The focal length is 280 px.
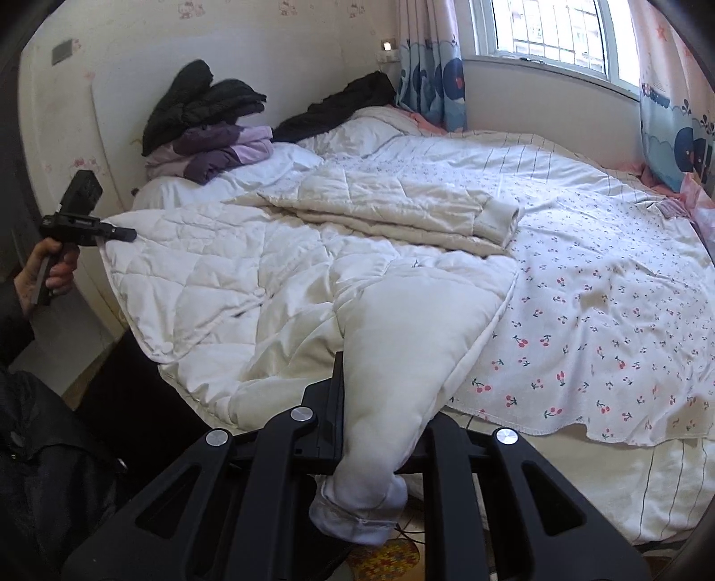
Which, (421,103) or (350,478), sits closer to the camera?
(350,478)

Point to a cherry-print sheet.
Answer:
(603, 313)

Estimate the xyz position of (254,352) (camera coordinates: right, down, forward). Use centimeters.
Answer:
(-9.4, 5.7, 24.1)

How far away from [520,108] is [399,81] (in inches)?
22.62

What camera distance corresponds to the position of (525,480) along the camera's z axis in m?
0.045

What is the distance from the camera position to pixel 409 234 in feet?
1.294

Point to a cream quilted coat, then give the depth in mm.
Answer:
(277,286), 312 mm

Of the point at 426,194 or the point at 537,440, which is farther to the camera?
the point at 426,194

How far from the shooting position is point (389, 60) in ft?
3.385

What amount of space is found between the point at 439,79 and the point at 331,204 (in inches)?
38.59

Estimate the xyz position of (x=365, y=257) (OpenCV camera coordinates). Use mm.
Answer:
(13, -42, 344)

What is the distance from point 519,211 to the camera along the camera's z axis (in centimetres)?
39.8

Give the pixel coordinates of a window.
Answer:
(558,31)

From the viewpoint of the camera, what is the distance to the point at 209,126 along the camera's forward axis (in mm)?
583

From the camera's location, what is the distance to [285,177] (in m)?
0.759

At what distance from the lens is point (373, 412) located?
0.074m

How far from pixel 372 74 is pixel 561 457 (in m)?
1.513

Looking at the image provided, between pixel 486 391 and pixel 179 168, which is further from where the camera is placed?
pixel 179 168

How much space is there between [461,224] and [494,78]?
1.069m

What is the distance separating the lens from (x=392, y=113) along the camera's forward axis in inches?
40.34
